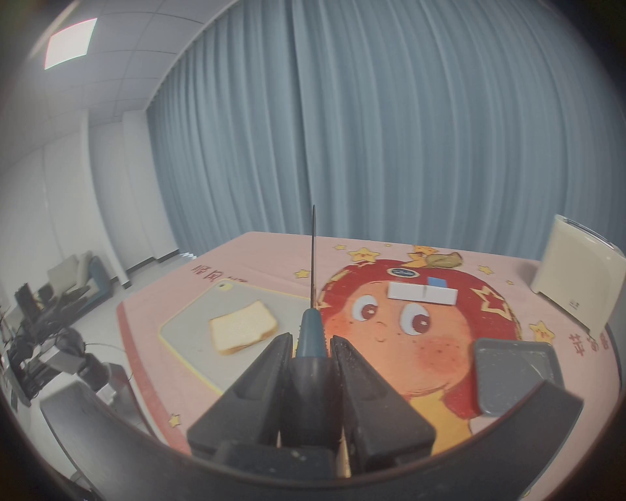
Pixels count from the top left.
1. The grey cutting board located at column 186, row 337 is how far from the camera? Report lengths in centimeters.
22.0 cm
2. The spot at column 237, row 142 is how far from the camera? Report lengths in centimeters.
113.9 cm
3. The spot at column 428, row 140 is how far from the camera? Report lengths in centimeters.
63.1 cm
